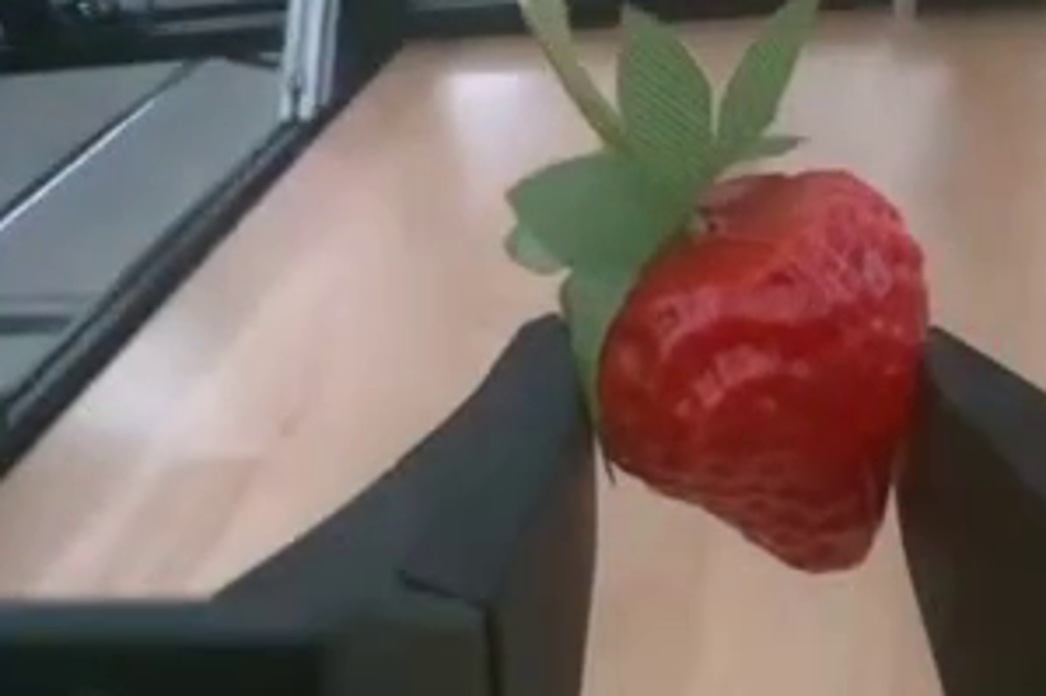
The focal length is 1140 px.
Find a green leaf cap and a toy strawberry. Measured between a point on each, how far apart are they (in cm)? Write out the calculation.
Green leaf cap: at (603, 204), depth ≈ 10.6 cm
Toy strawberry: at (743, 292), depth ≈ 8.9 cm
Offset across the image ≈ 1.3 cm
Depth offset = 10.6 - 8.9 = 1.7 cm
Total distance = √(offset across the image² + depth offset²) = √(1.3² + 1.7²) = 2.1 cm
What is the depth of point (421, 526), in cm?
6.7
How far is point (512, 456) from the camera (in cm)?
7.7
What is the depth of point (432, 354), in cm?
40.0
